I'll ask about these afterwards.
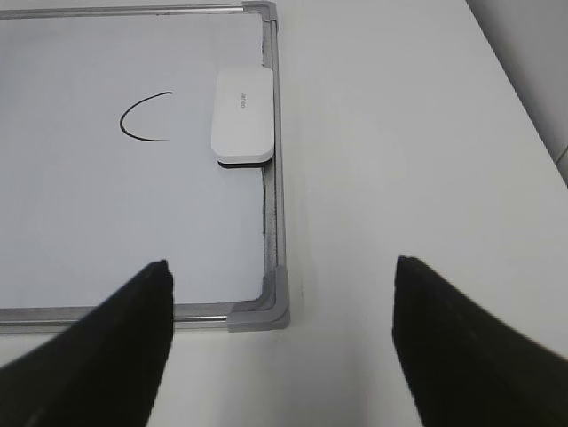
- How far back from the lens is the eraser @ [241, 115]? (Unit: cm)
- ~43.7 centimeters
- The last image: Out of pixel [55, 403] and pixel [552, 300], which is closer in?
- pixel [55, 403]
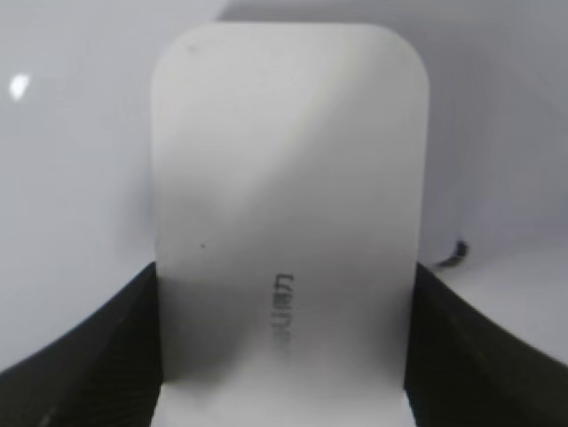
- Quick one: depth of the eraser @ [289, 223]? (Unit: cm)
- ~9.7 centimeters
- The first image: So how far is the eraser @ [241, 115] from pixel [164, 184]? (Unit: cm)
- ~10.2 centimeters
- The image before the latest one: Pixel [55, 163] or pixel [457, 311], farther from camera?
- pixel [55, 163]
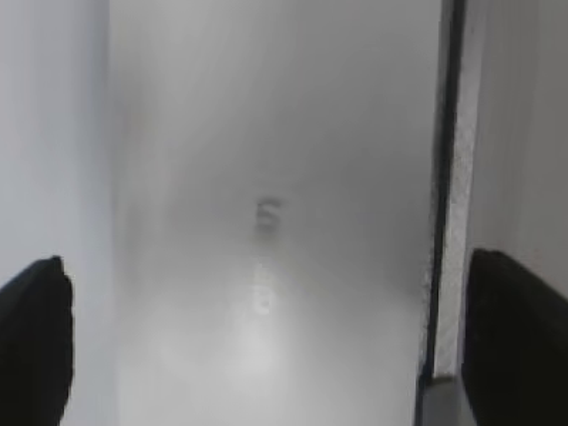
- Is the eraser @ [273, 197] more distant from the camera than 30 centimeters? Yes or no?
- no
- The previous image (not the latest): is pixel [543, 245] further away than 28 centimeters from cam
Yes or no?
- no
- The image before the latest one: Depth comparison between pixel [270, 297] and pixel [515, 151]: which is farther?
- pixel [515, 151]
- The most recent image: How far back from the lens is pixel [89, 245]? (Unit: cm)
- ~17.8 centimeters
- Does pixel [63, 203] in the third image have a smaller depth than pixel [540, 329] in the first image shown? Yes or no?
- yes
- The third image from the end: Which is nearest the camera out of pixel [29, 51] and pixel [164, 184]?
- pixel [164, 184]
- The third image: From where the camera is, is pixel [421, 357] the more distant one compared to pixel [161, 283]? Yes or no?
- yes
